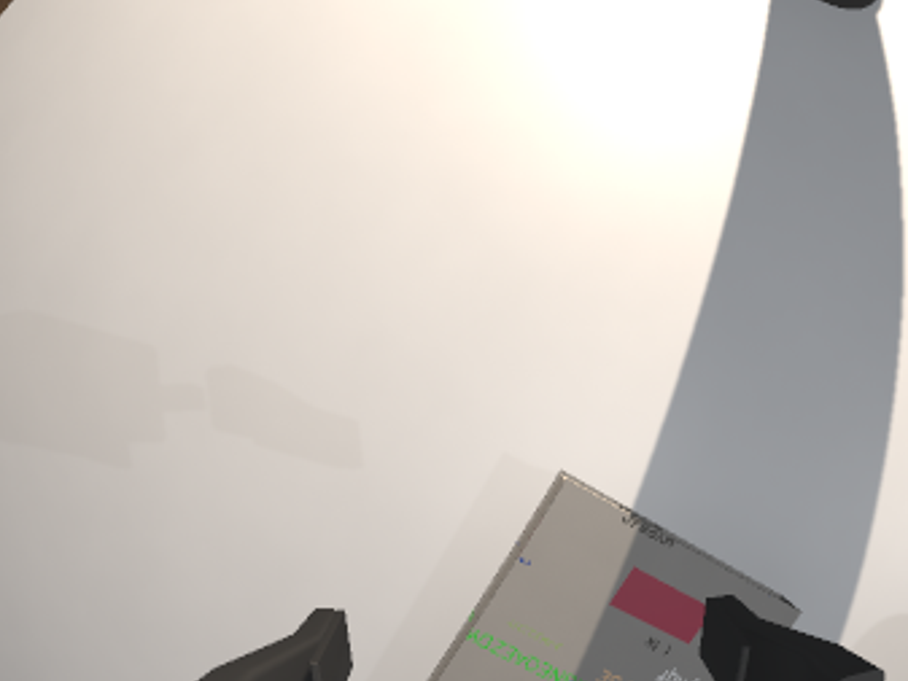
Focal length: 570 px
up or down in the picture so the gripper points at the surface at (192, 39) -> up
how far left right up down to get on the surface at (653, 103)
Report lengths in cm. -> 6.8 centimeters to the right; 20.5 centimeters up
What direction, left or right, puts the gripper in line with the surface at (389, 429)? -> left
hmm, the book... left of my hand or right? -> right
